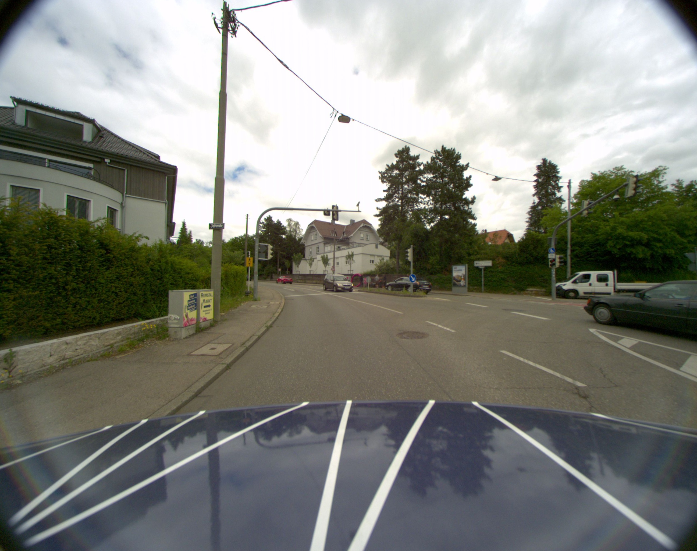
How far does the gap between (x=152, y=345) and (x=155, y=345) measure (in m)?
0.10

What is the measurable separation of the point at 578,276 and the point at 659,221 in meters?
9.39

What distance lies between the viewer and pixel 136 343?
18.2 ft

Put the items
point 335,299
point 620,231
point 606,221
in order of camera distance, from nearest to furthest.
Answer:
1. point 335,299
2. point 620,231
3. point 606,221

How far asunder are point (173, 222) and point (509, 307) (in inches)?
1880

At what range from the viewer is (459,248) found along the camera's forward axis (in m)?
25.6

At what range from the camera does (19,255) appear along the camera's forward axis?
382cm

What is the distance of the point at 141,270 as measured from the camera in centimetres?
619

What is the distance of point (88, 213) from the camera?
50.7 feet

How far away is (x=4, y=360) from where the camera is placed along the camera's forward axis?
3.50 meters

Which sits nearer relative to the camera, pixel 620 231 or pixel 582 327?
pixel 582 327

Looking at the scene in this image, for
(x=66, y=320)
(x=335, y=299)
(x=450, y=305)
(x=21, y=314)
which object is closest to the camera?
(x=21, y=314)

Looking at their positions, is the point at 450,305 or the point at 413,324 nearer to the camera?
the point at 413,324

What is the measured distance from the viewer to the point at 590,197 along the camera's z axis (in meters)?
22.9

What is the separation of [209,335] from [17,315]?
3318 mm

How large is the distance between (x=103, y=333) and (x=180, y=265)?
341 cm

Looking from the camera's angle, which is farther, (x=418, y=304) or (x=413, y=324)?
(x=418, y=304)

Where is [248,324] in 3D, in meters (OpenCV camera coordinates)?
(-3.43, 1.55, 8.27)

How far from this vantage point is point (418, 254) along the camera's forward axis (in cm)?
2759

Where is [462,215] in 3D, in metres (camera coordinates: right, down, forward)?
(11.89, -6.67, 25.85)

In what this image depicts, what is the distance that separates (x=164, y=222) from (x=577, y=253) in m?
34.0

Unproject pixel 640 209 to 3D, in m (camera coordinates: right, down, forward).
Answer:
(23.82, -5.59, 20.03)

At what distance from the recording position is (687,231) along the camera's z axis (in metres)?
19.0
